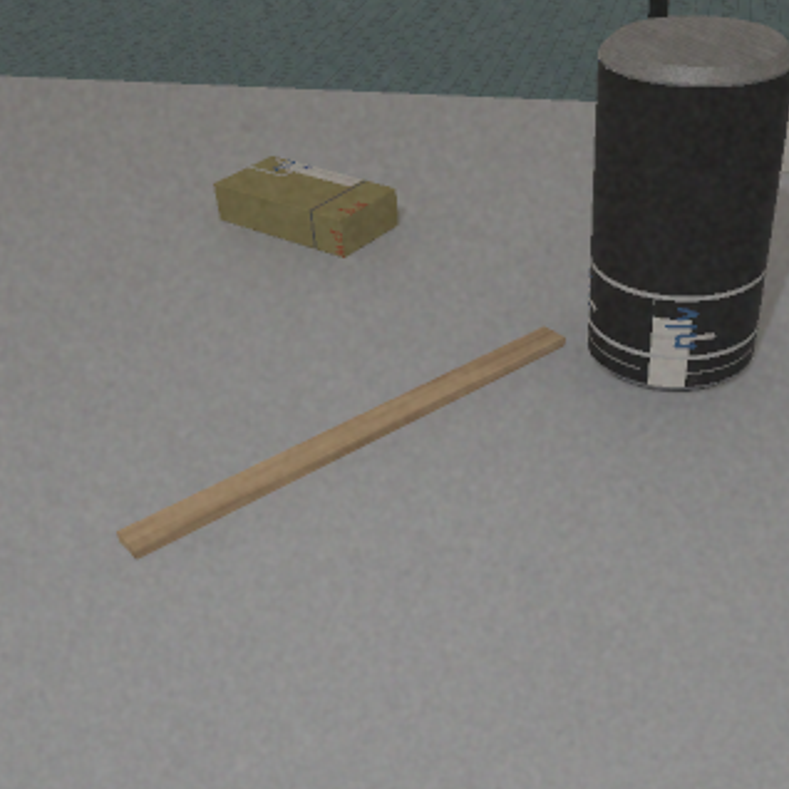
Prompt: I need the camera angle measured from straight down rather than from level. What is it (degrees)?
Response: 56

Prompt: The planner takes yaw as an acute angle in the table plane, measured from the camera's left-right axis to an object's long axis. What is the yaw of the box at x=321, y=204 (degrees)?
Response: 38

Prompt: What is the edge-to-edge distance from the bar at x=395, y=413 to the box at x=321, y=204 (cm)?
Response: 11.4

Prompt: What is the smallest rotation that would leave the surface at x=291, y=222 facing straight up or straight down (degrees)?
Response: 89

